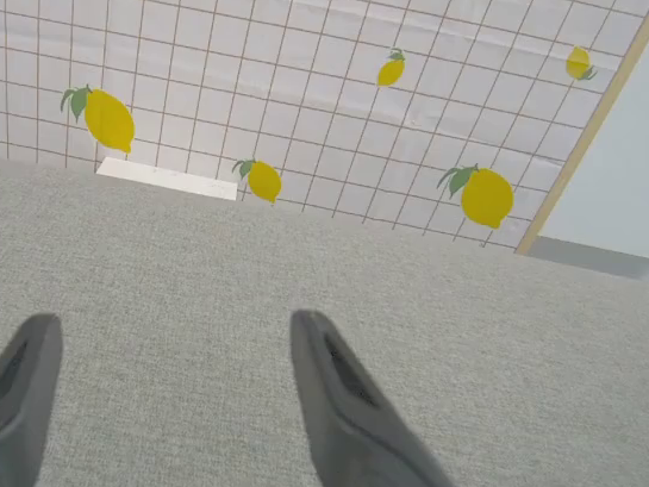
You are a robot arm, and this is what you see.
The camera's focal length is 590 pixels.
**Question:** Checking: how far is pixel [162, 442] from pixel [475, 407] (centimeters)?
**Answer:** 15 centimeters

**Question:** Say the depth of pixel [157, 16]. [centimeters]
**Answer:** 81 centimeters

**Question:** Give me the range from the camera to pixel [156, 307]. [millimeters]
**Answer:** 286 millimeters

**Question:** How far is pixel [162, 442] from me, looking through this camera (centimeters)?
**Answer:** 22 centimeters

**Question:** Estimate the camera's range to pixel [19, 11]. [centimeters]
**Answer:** 77 centimeters

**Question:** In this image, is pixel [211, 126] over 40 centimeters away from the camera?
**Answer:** Yep

